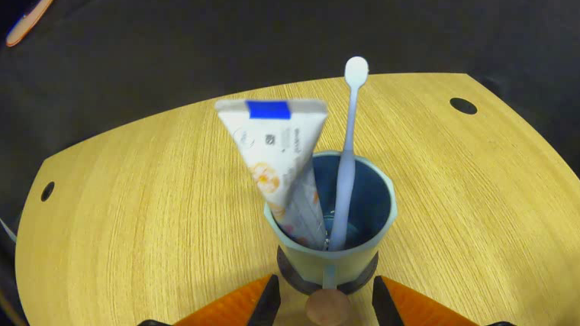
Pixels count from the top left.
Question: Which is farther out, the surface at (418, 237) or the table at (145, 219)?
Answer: The table at (145, 219)

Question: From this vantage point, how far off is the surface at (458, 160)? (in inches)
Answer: 11.1 in

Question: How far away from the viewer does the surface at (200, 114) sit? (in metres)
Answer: 0.416 m

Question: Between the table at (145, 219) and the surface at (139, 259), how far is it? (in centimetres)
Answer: 6.5 cm

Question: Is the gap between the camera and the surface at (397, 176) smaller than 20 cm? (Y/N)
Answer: N

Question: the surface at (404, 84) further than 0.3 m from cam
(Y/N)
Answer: Y

